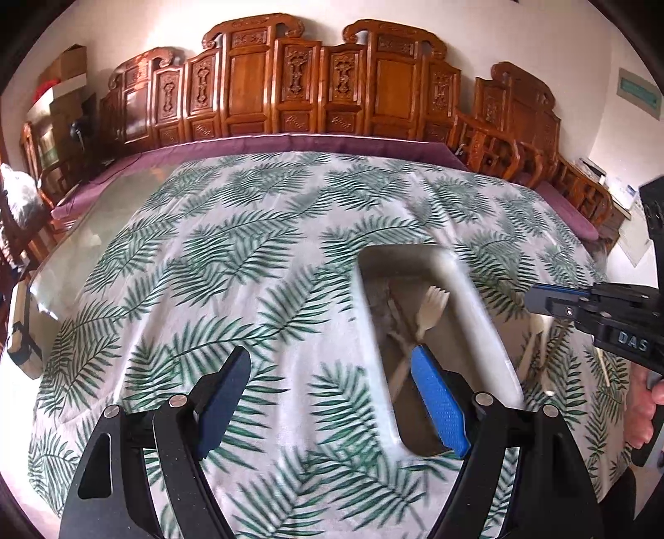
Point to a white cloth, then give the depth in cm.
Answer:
(257,265), 31.2 cm

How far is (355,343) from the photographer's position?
0.816 feet

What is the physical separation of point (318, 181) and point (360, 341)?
34.0 cm

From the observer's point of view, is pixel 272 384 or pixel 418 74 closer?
pixel 272 384

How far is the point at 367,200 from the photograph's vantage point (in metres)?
0.432

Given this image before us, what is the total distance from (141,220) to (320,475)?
0.497m

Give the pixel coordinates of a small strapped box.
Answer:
(20, 331)

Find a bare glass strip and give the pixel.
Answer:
(95, 232)

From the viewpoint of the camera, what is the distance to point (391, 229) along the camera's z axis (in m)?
0.377

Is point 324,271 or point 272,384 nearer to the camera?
point 272,384

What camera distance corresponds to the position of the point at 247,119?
1.012 meters

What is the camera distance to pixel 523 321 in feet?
0.894

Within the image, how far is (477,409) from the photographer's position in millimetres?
69

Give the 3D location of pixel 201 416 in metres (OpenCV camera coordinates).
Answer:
(-0.043, 0.044, 0.067)

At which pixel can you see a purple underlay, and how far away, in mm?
(315, 143), 936 mm

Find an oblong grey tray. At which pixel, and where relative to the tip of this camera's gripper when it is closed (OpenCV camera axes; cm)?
(477,315), offset (14.7, -0.1, 9.5)

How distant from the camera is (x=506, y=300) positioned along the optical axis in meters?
0.296

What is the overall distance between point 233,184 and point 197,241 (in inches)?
7.15

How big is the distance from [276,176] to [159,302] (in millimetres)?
341

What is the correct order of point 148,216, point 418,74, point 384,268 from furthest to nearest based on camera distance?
point 418,74 → point 148,216 → point 384,268

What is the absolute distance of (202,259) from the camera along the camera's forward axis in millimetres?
316

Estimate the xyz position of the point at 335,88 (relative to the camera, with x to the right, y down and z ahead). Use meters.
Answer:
(0.018, -0.904, 0.940)

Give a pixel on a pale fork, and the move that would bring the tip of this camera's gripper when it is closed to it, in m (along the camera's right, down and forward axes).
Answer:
[431,309], offset (0.110, -0.005, 0.135)
